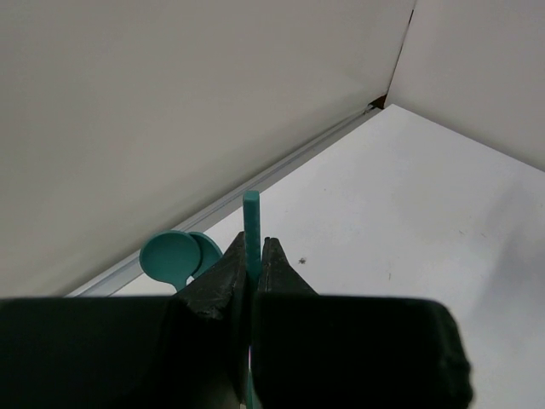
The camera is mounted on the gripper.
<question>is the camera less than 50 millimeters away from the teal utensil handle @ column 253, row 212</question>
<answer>no</answer>
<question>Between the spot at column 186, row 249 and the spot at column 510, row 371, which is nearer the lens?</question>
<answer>the spot at column 186, row 249</answer>
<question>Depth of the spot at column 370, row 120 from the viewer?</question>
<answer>777 millimeters</answer>
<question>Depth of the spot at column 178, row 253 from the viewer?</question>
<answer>234 millimeters</answer>
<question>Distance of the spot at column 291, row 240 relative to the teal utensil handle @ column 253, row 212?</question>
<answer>426 millimeters</answer>
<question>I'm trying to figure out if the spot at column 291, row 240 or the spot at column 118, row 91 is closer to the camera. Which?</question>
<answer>the spot at column 118, row 91</answer>
